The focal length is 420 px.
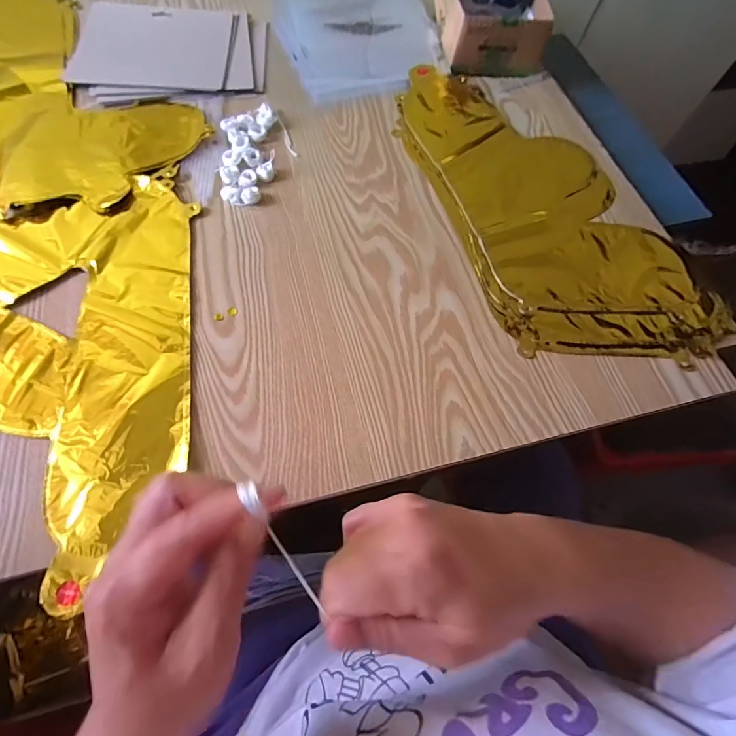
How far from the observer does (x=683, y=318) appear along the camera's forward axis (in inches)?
17.26

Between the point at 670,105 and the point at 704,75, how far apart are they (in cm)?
10.7

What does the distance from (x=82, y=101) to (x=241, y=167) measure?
23.7 centimetres

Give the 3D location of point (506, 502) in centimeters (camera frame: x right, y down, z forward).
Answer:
(19.8, 19.3, 62.4)

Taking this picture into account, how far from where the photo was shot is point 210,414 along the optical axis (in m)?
0.36

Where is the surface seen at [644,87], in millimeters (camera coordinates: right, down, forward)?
(859, -876, 1322)

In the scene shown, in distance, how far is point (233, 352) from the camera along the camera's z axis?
384mm

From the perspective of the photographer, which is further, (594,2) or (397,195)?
(594,2)

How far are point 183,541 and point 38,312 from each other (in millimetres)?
338

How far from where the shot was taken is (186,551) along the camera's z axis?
0.17 metres

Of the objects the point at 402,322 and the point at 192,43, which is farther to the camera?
the point at 192,43

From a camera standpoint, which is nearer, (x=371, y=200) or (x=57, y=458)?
(x=57, y=458)

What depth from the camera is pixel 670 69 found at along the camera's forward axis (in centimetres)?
124.6

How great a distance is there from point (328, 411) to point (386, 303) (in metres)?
0.13

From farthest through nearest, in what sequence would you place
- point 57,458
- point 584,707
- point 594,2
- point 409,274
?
point 594,2, point 409,274, point 57,458, point 584,707

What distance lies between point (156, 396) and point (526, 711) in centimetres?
33.2

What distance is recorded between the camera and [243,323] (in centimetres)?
39.8

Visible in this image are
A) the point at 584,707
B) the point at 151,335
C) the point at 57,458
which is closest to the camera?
the point at 584,707

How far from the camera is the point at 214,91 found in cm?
52.9

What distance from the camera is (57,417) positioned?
0.34m

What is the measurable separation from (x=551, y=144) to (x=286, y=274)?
0.39 metres

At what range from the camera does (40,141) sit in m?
0.47

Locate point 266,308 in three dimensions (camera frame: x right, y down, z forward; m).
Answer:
(-0.101, -0.059, 0.408)
